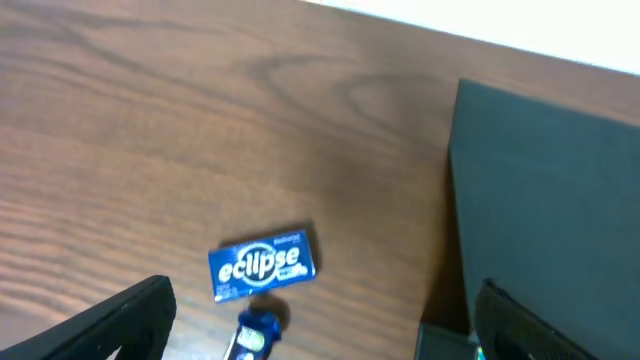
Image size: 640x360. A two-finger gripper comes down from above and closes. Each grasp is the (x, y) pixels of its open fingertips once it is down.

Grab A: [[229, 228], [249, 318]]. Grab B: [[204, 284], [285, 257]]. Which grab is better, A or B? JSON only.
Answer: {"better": "A", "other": "finger_hits_object"}

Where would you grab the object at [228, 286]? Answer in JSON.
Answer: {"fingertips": [[256, 230], [271, 304]]}

